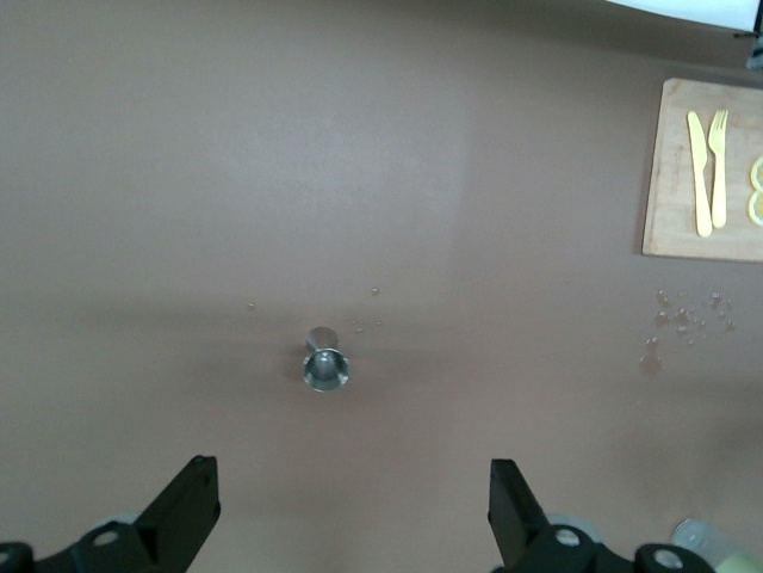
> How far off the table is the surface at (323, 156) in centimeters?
0.0 centimeters.
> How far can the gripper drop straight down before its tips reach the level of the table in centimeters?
43.1 centimeters.
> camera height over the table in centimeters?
58.4 centimeters.
